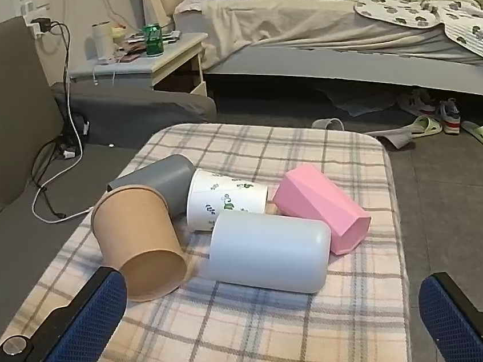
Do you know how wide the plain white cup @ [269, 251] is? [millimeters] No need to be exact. About 68 mm across.
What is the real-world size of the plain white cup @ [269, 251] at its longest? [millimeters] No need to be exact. close to 102 mm
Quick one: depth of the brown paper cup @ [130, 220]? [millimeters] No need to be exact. Roughly 305 mm.
